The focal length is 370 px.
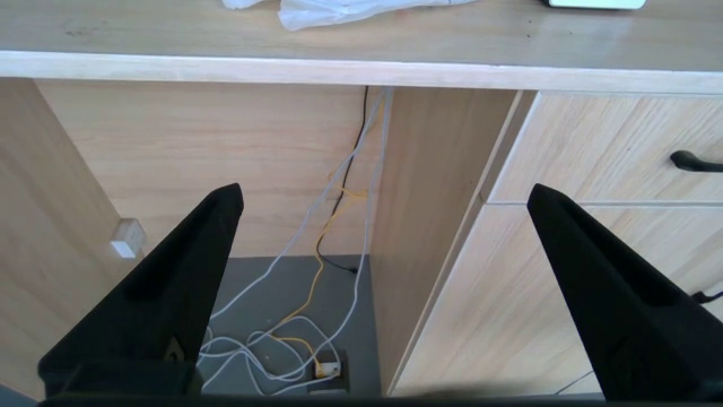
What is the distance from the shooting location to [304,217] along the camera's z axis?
1.108 m

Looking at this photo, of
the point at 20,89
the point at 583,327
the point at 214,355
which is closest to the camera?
the point at 583,327

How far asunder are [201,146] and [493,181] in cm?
75.7

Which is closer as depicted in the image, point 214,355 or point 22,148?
point 22,148

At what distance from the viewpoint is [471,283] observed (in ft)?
1.635

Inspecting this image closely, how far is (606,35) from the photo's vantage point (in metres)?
0.303

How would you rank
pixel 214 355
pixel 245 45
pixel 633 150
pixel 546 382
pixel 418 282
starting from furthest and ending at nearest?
pixel 214 355 > pixel 546 382 > pixel 418 282 > pixel 633 150 > pixel 245 45

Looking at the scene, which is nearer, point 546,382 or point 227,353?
point 546,382

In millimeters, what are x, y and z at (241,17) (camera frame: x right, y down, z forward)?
(-92, -153, 291)

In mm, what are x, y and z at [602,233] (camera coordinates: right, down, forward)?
(67, 6, 102)

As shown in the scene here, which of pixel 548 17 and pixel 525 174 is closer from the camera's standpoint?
pixel 548 17

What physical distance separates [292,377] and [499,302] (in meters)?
0.695

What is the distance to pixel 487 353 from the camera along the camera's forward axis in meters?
0.693

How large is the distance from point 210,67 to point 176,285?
22.1cm

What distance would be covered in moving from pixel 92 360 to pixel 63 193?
39.45 inches

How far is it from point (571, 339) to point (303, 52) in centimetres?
68.5

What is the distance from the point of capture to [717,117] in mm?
326

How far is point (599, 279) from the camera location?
0.306ft

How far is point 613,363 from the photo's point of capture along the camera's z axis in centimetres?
8.8

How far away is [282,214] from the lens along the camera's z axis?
3.575ft

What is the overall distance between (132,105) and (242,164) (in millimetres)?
267

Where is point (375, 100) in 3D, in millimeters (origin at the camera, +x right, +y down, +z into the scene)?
(37, -241, 800)

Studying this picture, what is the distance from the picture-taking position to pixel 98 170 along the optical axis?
0.938 meters
